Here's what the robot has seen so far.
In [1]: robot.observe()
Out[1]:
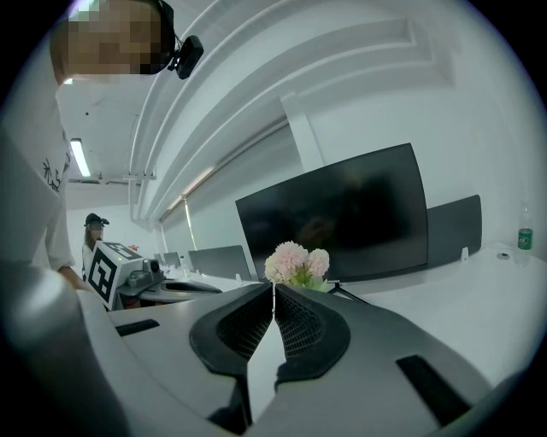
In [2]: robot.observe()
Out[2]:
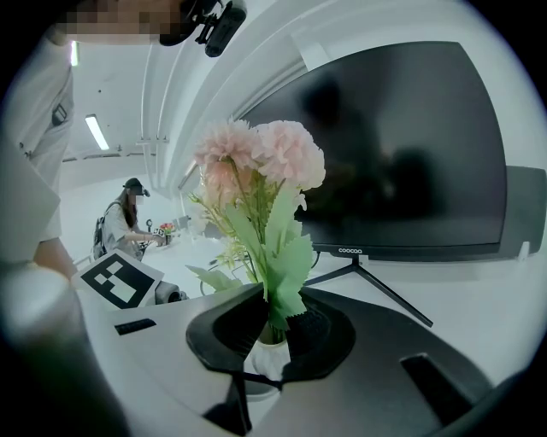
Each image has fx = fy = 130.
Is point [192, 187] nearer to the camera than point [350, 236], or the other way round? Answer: Point [350, 236]
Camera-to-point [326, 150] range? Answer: 19.6 centimeters
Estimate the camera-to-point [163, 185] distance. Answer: 267.3 centimeters
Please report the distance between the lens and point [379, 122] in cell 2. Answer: 13.3 centimeters
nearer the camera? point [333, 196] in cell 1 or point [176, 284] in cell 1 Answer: Point [176, 284] in cell 1
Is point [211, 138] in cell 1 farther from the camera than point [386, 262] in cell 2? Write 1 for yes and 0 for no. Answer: 1
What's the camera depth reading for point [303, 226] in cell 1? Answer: 39.1 centimeters
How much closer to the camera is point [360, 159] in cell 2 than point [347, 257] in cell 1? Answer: 17.4 centimeters
